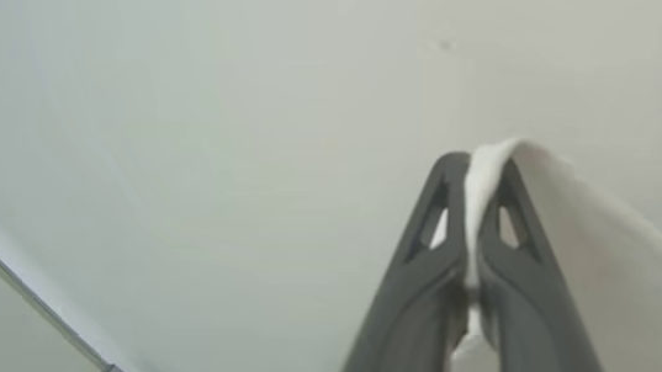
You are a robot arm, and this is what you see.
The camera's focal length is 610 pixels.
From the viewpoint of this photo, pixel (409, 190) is 27 in away.
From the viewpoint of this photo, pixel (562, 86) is 20 in away.
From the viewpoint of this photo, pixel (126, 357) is 48 in away.
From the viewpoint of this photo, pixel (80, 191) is 39 in away.
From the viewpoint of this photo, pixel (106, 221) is 40 in away.
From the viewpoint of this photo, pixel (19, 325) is 41 in away.
